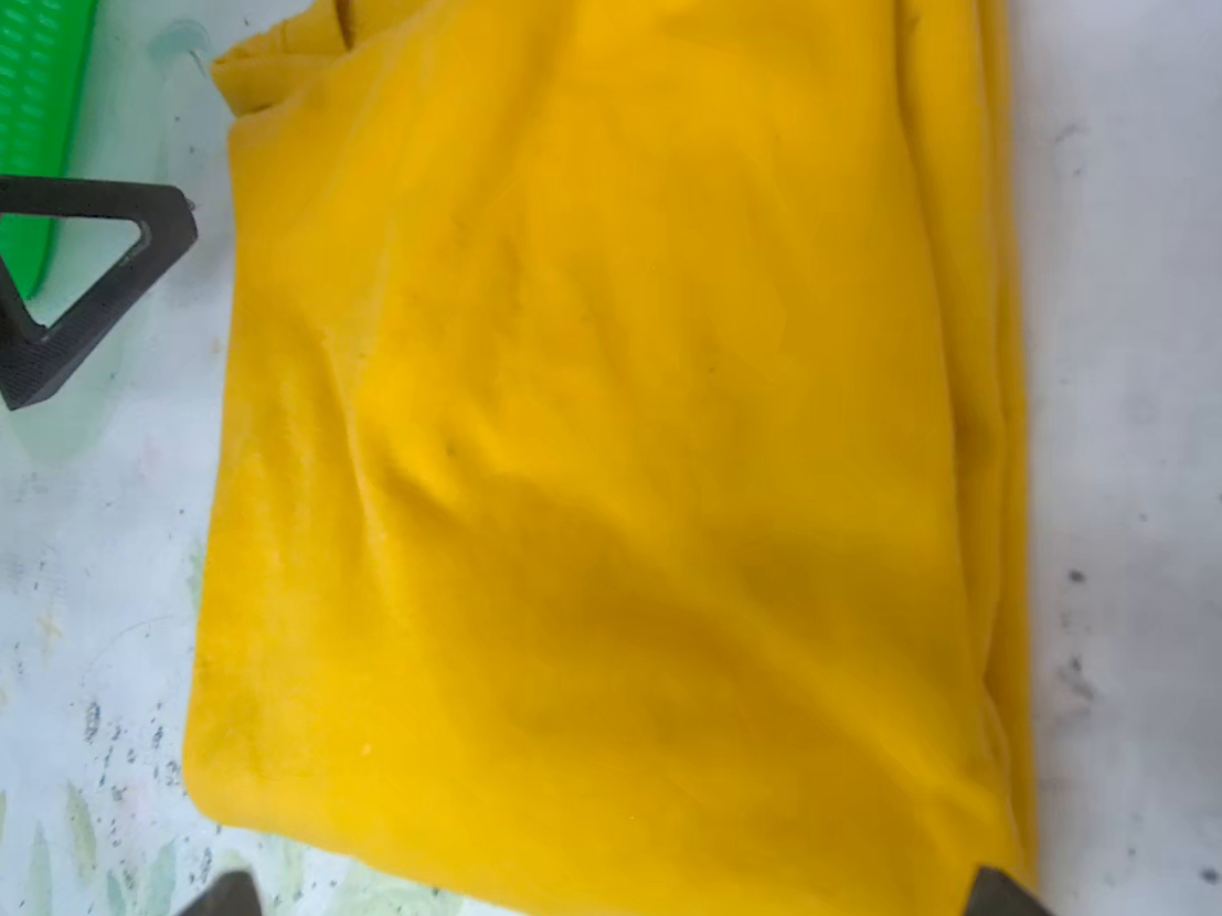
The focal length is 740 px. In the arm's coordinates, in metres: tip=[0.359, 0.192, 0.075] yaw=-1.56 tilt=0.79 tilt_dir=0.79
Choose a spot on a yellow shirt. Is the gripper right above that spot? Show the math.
Yellow shirt: pixel (613, 640)
Going straight down, the gripper lands at: (749, 806)
Error right in the image ≈ -0.025 m
Error up in the image ≈ 0.025 m
Image right, in the arm's axes = (cos(yaw), sin(yaw)) = (cos(-1.56), sin(-1.56)) = (0.011, -1.000)
Image up, in the arm's axes = (-sin(yaw), cos(yaw)) = (1.000, 0.011)
Move = error right · image right + error up · image up = -0.025 · (0.011, -1.000) + 0.025 · (1.000, 0.011) = (0.025, 0.025) m
Target = tip + move = (0.359, 0.192) + (0.025, 0.025) = (0.384, 0.217) m
Distance to move = √(0.025² + 0.025²) = 0.035 m
Lined up (within 0.02 m)? 0.035 ≥ 0.02, so no
